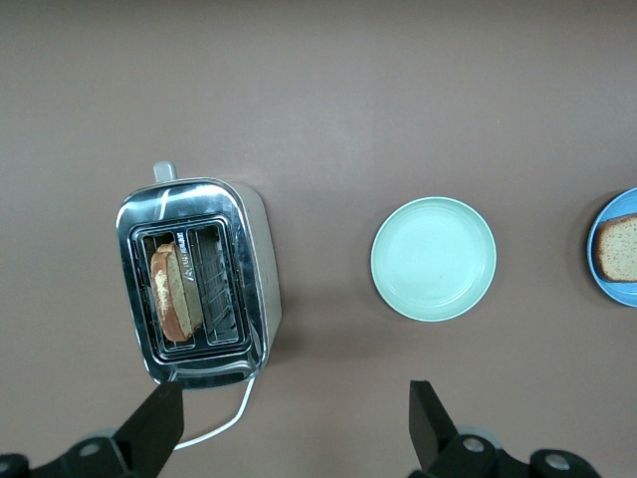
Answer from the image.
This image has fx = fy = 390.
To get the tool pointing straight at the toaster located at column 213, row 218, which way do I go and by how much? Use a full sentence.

Centering the claw on the toaster means moving it 112 mm to the left and 66 mm up.

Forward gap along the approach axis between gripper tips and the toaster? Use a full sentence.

Measured along the approach axis, the fingertips are short of the toaster by 276 mm.

